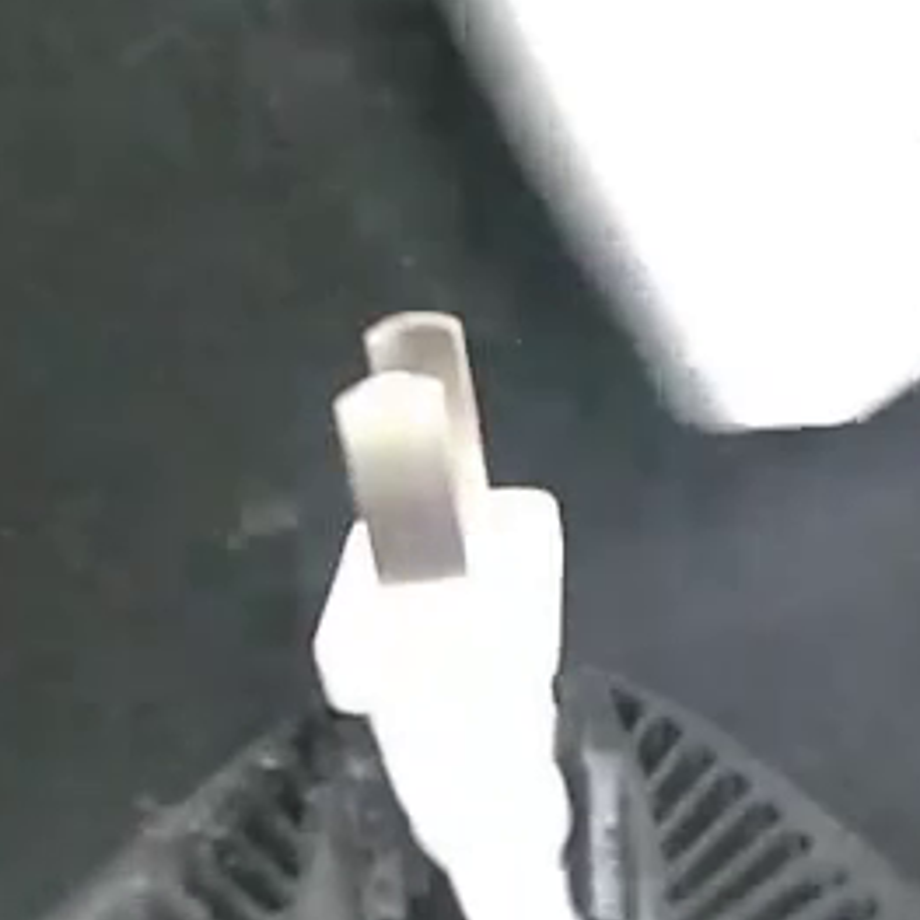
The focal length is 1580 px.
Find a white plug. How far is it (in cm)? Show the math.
Pixel: (442, 620)
Opposite edges: (325, 688), (555, 672)
Apparent span = √((555 − 325)² + (688 − 672)²) = 231 px
Physical span ≈ 1.6 cm
Distance from the camera = focal length × physical span ÷ apparent span = 1580 × 1.6 ÷ 231 = 10.9 cm
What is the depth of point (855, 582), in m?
0.14
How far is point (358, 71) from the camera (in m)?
0.13
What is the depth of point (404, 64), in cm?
12.7
